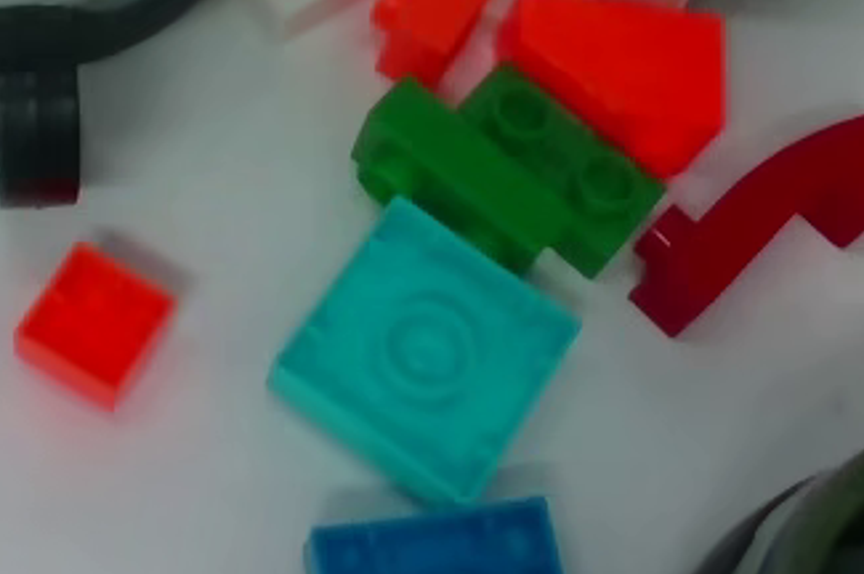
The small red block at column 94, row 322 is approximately 1.6cm in width.
